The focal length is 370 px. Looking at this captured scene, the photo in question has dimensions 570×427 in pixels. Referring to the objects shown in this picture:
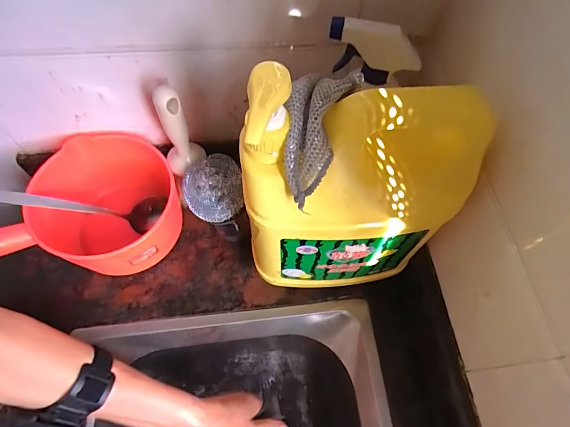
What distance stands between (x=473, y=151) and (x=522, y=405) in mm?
234

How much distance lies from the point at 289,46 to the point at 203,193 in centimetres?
19.7

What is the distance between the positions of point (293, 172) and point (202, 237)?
11.89 inches

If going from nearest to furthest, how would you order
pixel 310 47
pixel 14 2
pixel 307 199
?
1. pixel 307 199
2. pixel 14 2
3. pixel 310 47

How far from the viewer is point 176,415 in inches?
15.74

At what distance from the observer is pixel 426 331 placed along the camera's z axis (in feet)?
1.50

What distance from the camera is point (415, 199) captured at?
0.987 feet

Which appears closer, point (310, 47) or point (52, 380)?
point (52, 380)

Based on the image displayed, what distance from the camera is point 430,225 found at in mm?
337

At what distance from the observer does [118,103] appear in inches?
18.62

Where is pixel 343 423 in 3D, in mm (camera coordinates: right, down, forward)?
(93, 333, 581)

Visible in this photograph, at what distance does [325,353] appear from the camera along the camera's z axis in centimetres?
62.4

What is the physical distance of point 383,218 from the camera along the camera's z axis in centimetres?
31.0

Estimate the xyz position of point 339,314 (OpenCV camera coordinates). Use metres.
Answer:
(0.075, 0.138, 0.501)

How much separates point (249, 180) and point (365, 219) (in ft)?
0.34

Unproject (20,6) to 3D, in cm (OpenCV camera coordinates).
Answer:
(-23.5, -18.5, 33.5)

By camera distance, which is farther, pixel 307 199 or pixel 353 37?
pixel 353 37

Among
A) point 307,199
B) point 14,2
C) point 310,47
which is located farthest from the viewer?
point 310,47

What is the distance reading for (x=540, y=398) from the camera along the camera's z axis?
299mm

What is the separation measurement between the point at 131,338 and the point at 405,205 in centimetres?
39.3

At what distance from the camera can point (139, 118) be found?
1.635 feet

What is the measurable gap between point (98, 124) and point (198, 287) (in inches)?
10.14

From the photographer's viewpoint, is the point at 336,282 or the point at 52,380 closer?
the point at 52,380
